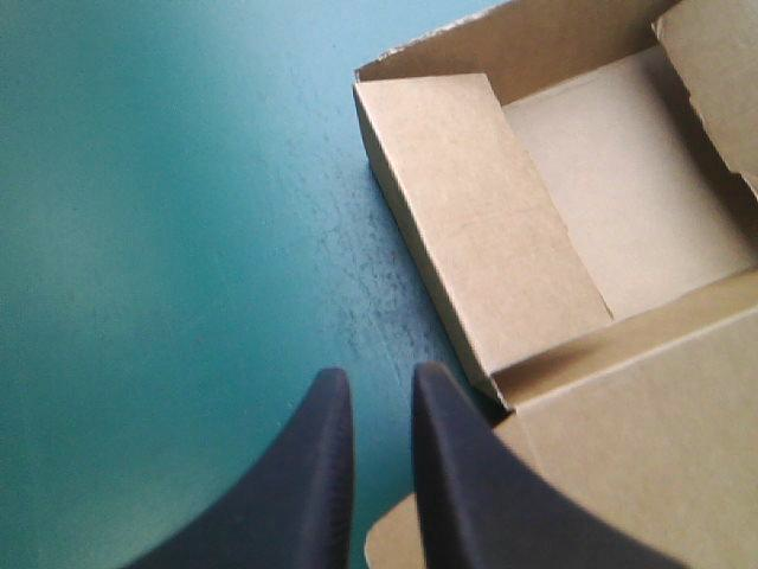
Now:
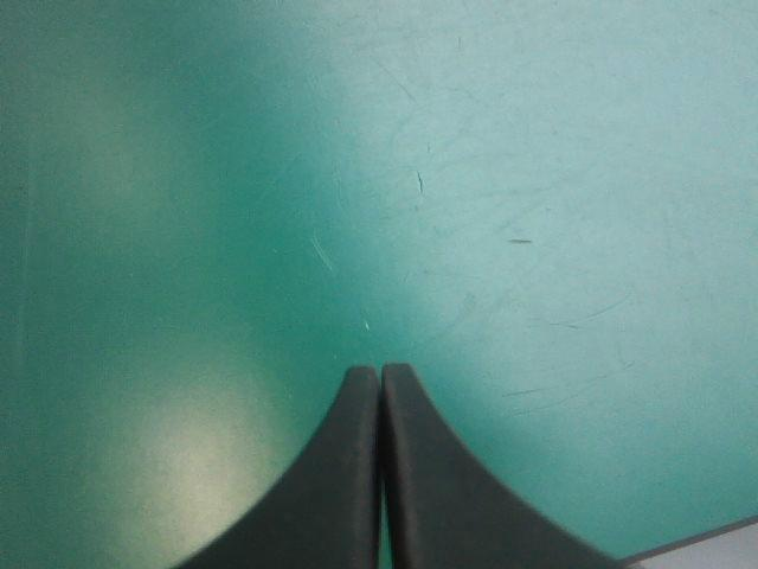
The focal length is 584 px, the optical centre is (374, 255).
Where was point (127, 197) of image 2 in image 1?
out of view
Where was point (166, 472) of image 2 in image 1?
out of view
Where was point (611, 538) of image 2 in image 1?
out of view
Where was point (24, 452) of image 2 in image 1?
out of view
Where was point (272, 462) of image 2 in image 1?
out of view
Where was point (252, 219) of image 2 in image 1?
out of view
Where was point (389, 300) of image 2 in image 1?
out of view
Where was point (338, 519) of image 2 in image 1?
on the gripper
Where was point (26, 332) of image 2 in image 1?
out of view
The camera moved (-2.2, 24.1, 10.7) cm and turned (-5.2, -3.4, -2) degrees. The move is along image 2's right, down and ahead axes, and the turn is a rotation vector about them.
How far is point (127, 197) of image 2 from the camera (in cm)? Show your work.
In image 1: out of view, so can't triangulate
Estimated depth ≈ 28.3 cm
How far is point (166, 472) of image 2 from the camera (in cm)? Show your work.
In image 1: out of view, so can't triangulate
Estimated depth ≈ 25.4 cm
